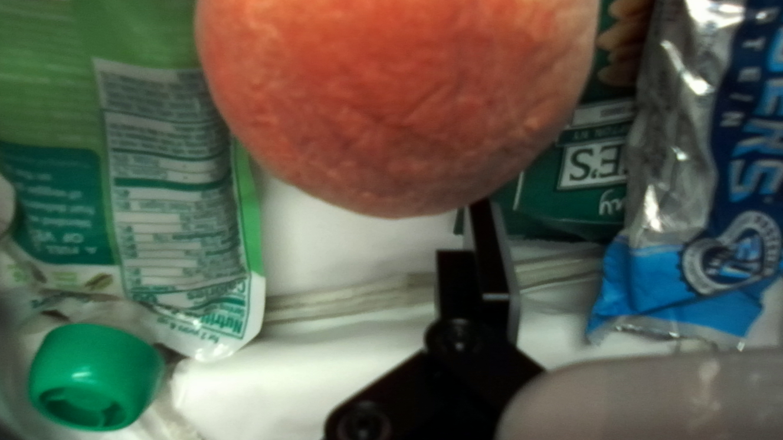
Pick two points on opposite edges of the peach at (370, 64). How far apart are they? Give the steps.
Physical span ≈ 6.2 cm
Endpoints: (202, 64), (590, 64)
Span in pixels = 590 - 202 = 388 px
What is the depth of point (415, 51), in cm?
9.1
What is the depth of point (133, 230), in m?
0.158
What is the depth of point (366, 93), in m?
0.094
